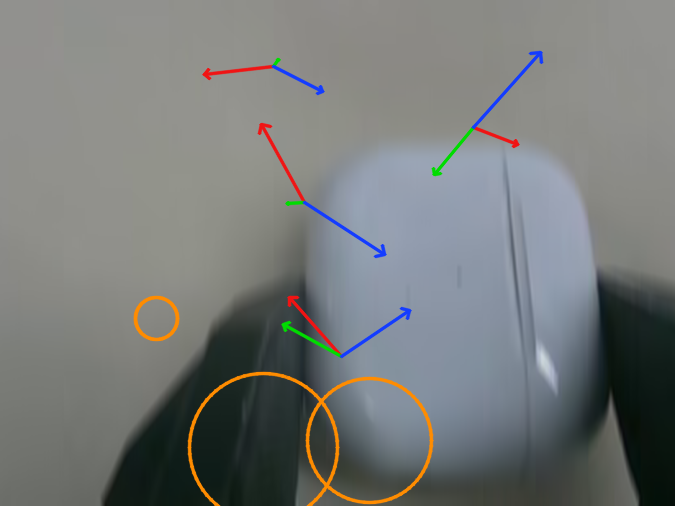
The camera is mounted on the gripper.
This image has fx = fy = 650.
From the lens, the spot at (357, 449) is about 8.6 cm away.
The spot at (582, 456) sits 8.6 cm from the camera.
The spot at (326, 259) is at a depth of 9.4 cm.
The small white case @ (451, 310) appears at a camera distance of 8.8 cm.
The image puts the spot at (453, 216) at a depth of 9.4 cm.
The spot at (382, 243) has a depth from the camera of 9.3 cm.
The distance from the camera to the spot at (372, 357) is 8.6 cm.
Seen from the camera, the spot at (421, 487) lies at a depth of 9.2 cm.
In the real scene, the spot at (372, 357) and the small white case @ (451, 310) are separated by 1.2 cm, point to point.
